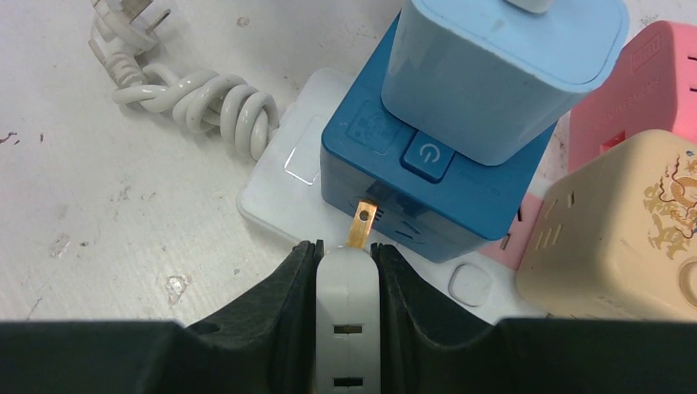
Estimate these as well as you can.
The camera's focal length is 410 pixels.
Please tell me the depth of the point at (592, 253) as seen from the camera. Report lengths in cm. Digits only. 11.5
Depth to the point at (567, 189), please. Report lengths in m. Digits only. 0.153
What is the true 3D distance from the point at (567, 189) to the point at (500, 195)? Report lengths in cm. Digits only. 5.7
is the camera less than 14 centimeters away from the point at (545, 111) Yes
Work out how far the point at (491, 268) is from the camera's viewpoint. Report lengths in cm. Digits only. 16.8
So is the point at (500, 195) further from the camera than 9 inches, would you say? No
